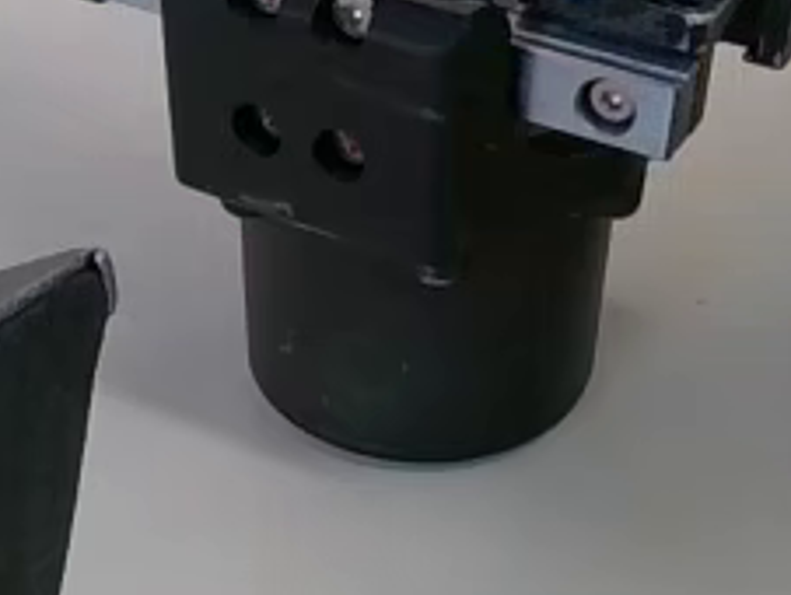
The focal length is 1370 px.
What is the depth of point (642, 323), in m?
0.203
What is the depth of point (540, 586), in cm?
16.2
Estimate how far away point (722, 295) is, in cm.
21.0
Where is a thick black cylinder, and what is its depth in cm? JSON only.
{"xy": [397, 369], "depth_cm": 16.4}
